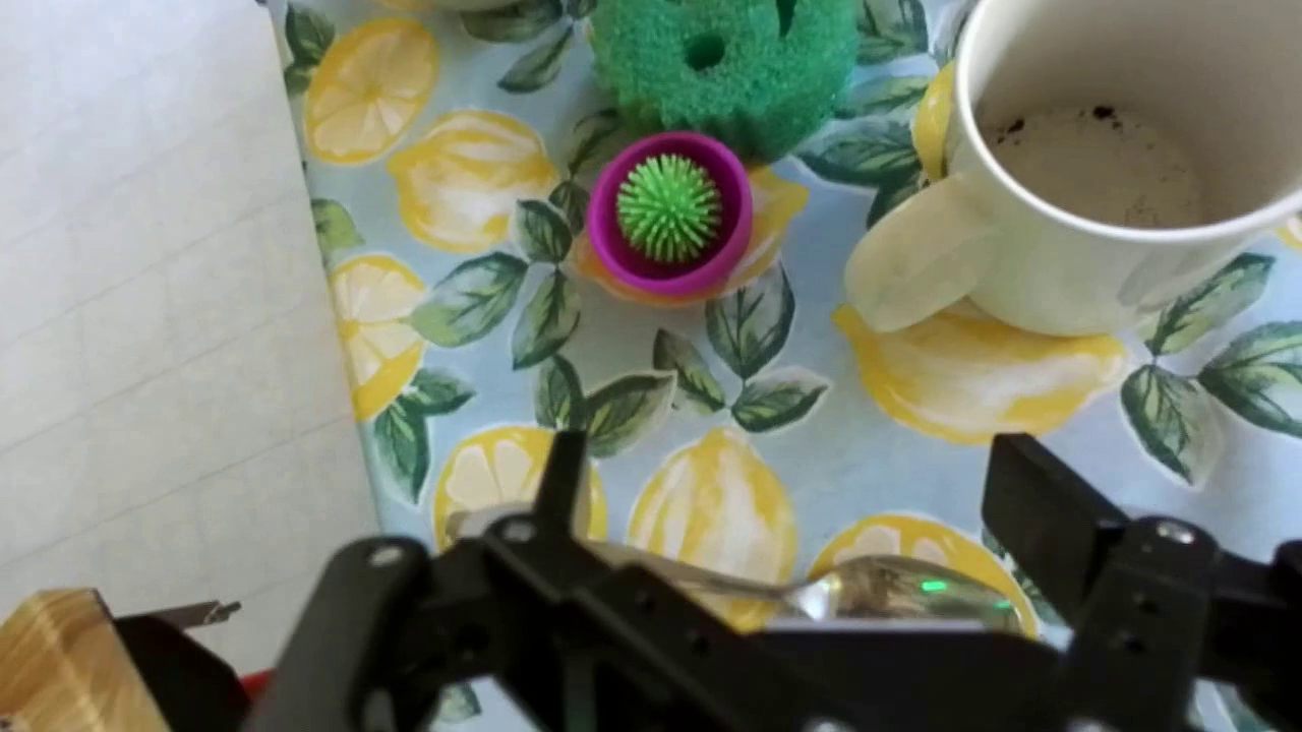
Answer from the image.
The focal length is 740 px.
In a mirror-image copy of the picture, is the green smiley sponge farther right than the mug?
yes

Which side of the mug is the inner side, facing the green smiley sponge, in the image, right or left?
left

